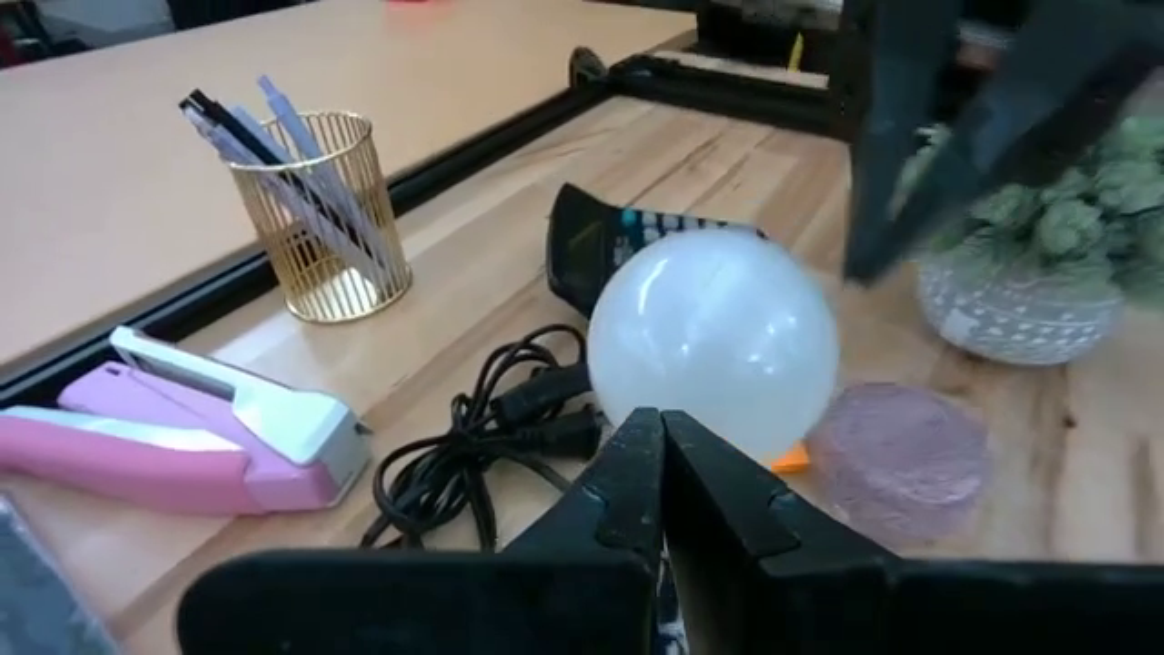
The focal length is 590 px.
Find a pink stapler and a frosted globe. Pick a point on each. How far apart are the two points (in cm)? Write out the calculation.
Pink stapler: at (179, 435), depth ≈ 24.2 cm
Frosted globe: at (713, 326), depth ≈ 12.5 cm
Gap across the image ≈ 20.1 cm
Depth gap = 24.2 − 12.5 = 11.7 cm
Straight-line distance = √(gap across the image² + depth gap²) = √(20.1² + 11.7²) = 23.3 cm
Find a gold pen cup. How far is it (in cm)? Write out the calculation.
Pixel: (317, 202)
Opposite edges: (258, 234), (388, 199)
Apparent span = √((388 − 258)² + (234 − 199)²) = 135 px
Actual span ≈ 7.2 cm
Depth = focal length × actual span / apparent span = 590 × 7.2 / 135 = 31.5 cm
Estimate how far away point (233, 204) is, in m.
0.474
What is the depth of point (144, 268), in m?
0.405
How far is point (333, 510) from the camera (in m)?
0.250
